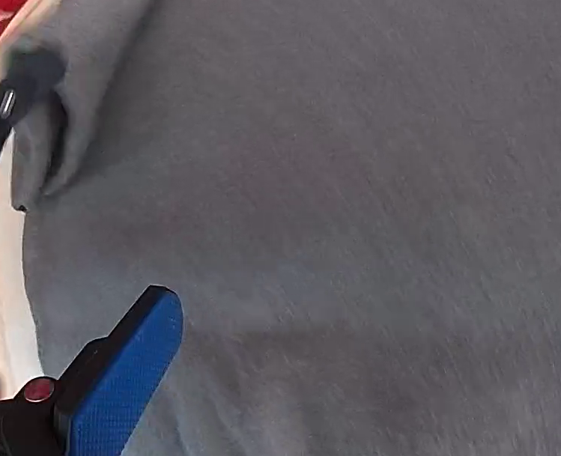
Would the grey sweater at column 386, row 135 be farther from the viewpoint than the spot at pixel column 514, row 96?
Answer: yes
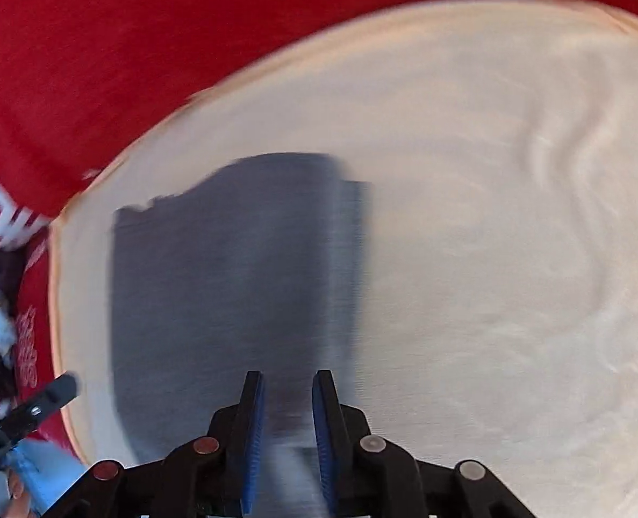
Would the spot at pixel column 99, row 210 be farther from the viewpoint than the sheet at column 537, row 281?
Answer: yes
